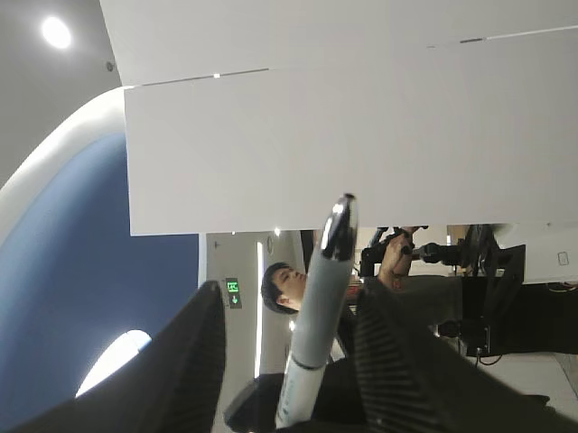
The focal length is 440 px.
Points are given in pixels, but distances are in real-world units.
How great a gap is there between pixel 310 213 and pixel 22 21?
9.076 feet

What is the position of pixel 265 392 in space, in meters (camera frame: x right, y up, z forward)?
(-0.009, -0.069, 0.158)

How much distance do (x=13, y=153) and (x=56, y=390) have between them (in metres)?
1.54

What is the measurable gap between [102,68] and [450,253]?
286.2 cm

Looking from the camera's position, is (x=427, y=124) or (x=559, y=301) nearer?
(x=427, y=124)

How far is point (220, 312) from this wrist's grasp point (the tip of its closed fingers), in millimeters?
23

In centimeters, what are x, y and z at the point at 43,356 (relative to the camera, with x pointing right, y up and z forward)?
(-132.0, -83.9, 238.5)

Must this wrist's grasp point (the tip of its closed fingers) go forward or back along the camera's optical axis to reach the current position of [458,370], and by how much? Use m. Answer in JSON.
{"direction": "back", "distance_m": 0.040}

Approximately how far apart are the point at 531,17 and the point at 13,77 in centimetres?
304.3

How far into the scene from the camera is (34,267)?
2.49 meters

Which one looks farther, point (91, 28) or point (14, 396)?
point (91, 28)

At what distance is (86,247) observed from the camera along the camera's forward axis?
9.167 ft

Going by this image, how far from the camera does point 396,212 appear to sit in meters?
1.09

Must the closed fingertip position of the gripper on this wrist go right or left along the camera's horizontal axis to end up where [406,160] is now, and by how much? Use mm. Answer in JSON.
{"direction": "right", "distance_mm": 280}

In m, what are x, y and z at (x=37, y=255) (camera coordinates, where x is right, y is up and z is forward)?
(-1.435, -0.316, 2.530)

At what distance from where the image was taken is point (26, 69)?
2958mm

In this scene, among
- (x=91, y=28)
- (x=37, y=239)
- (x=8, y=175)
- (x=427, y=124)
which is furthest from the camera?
(x=91, y=28)

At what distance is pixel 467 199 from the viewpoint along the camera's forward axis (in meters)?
1.05

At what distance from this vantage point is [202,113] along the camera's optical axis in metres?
1.17

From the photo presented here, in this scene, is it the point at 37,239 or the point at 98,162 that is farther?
the point at 98,162

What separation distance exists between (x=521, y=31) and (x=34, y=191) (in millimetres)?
2749

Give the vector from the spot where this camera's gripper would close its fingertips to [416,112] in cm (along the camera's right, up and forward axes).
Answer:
(29.8, 23.3, 93.0)

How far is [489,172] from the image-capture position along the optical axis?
103.1cm

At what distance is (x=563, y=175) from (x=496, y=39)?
33.8 centimetres

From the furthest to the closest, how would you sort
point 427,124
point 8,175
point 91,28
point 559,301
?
point 91,28
point 8,175
point 559,301
point 427,124

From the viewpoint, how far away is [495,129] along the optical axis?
101.9 centimetres

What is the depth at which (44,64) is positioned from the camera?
10.012 ft
